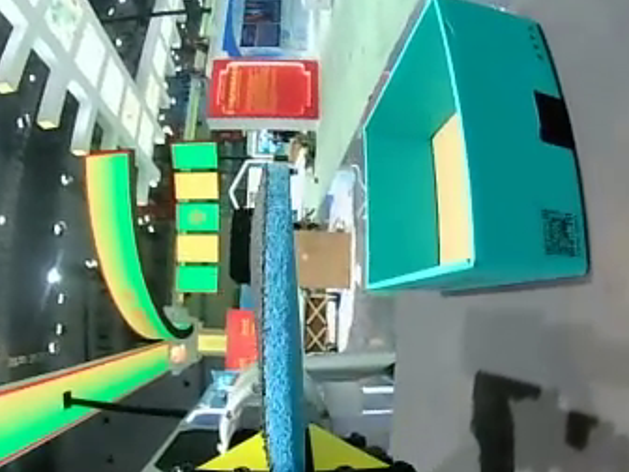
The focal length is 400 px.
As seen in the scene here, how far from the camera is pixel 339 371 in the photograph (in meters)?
3.174

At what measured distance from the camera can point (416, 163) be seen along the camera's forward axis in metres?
0.711

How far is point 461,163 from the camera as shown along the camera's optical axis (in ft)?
1.974

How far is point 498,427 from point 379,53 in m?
3.976

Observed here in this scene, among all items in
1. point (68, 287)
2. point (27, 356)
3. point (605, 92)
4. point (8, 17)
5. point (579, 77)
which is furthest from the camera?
point (68, 287)

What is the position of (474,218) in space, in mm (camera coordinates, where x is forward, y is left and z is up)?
(307, -131, 17)

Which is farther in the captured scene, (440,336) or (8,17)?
(8,17)

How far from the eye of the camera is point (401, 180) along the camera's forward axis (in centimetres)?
70.1

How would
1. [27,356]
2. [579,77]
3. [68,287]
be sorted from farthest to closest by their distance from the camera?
[68,287] > [27,356] > [579,77]

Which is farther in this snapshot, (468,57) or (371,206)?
(371,206)

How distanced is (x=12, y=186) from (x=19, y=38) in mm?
2488

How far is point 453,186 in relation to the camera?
0.632m

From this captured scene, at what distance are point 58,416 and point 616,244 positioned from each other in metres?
7.881

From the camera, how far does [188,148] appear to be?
7764 millimetres

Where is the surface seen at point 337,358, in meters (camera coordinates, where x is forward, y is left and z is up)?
(3.271, -0.205, -1.039)

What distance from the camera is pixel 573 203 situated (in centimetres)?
32.7

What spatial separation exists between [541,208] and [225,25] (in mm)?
8513

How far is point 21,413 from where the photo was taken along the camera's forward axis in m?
4.651

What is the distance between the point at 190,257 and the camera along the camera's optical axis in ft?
24.521

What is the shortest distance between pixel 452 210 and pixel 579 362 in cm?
36.6

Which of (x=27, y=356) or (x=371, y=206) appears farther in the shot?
(x=27, y=356)

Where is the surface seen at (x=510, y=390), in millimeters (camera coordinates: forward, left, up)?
(431, -251, -187)

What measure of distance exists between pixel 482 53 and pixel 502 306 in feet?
1.029
